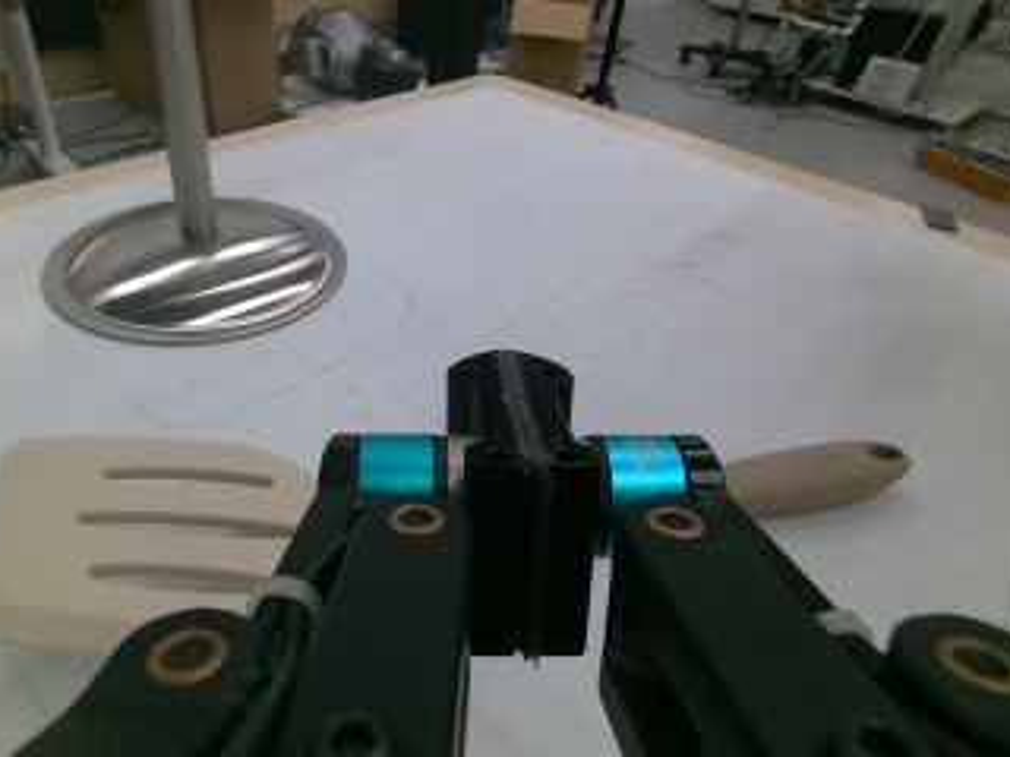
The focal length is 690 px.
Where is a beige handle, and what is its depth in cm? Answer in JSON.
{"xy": [812, 477], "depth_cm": 24.6}
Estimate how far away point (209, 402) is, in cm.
27.5
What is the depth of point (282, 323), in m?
0.319
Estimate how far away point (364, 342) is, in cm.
31.3
